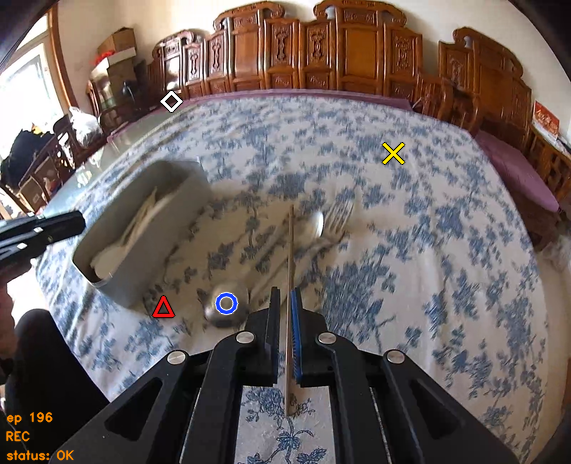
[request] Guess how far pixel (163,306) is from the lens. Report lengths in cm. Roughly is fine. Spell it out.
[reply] Twenty centimetres.
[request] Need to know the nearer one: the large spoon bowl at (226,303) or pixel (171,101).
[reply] The large spoon bowl at (226,303).
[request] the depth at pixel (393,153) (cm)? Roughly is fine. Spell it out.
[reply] Thirty-four centimetres.
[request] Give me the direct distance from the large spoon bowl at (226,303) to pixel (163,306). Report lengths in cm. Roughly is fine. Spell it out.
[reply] Seven centimetres.
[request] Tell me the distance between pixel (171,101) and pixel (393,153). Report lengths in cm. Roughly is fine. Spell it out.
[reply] One hundred eighty-five centimetres.
